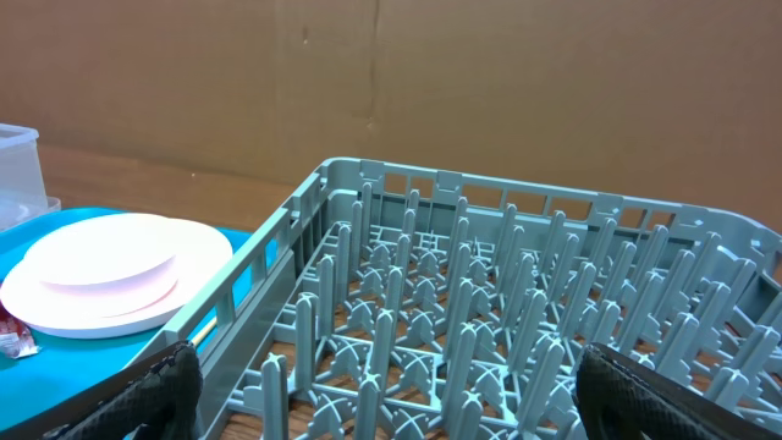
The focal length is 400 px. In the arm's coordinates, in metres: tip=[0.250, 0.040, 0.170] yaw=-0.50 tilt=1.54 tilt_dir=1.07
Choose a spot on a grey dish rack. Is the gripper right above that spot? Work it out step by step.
Grey dish rack: at (577, 287)
Where the gripper would land: below the picture
Offset right in the picture ≈ 0.167 m
Offset up in the picture ≈ 0.199 m
Picture right, in the arm's axes = (cos(yaw), sin(yaw)) = (cos(-0.50), sin(-0.50)) = (0.878, -0.479)
Picture up, in the arm's axes = (-sin(yaw), cos(yaw)) = (0.479, 0.878)
Move = offset right × picture right + offset up × picture up = 0.167 × (0.878, -0.479) + 0.199 × (0.479, 0.878) = (0.242, 0.095) m
Goal = tip + move = (0.250, 0.040) + (0.242, 0.095) = (0.492, 0.135) m
Length of the move = √(0.242² + 0.095²) = 0.260 m
Lined up (within 0.02 m)? 0.260 ≥ 0.02, so no
